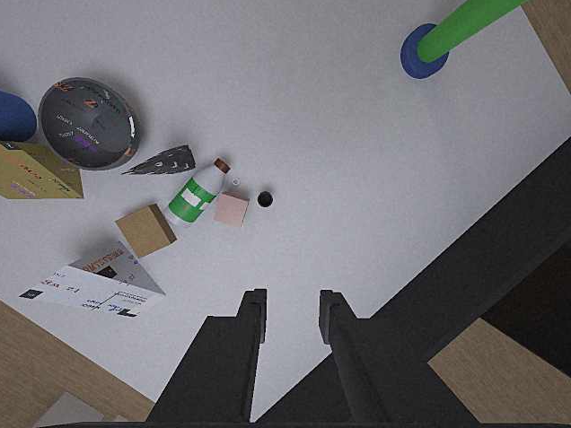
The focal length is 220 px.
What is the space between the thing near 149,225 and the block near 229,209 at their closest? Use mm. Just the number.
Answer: 101
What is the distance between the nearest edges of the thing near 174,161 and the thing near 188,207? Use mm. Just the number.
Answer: 10
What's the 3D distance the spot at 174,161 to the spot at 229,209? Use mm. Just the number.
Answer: 122
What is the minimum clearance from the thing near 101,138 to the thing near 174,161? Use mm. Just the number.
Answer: 34
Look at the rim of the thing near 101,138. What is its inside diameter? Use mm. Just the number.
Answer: 135
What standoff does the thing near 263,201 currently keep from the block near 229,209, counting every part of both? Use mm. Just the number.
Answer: 16
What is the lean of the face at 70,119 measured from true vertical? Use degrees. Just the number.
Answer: 37
